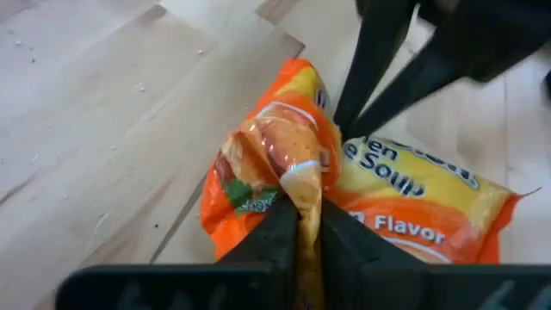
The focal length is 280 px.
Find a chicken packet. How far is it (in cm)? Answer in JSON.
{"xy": [276, 160], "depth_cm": 9.1}
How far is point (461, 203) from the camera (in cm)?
10.8
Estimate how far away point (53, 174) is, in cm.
10.9
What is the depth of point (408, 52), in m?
0.247
